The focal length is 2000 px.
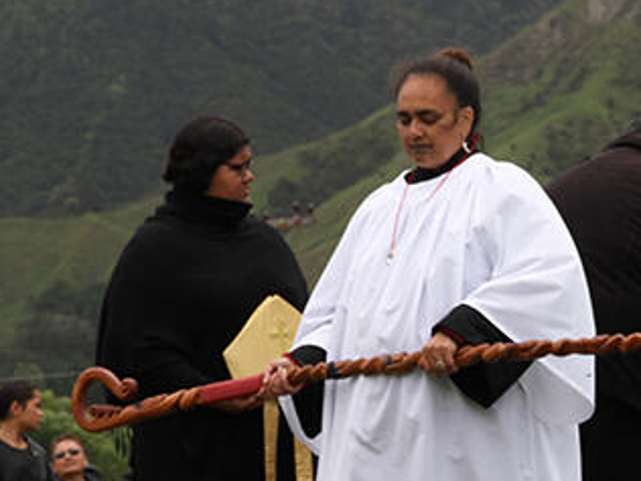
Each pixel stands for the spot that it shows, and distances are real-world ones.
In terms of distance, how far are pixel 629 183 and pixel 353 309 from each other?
1663 millimetres

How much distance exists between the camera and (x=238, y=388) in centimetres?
706

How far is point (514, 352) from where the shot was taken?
6342 mm

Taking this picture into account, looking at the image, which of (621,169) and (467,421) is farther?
(621,169)

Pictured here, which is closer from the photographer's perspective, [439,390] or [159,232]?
[439,390]

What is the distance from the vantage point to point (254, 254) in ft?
26.4

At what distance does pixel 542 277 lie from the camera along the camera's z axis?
660 centimetres

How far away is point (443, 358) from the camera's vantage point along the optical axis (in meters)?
6.36

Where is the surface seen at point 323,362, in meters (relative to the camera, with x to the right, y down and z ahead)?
(0.01, 0.42, 6.96)

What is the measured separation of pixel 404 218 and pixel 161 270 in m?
1.35

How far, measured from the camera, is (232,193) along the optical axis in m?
8.02

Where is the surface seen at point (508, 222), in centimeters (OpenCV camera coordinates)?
(63, -6, 673)

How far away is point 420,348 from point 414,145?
2.54ft

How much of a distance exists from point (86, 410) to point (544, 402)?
168 centimetres

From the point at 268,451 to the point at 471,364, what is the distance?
1483 millimetres

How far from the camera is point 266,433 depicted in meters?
7.69

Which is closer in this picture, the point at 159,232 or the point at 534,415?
the point at 534,415

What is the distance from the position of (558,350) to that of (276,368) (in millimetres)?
1055

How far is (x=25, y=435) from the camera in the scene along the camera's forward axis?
44.0 ft

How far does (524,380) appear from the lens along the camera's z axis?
6.61 meters

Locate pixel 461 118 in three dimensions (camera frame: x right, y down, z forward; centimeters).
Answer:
(50, -43, 706)
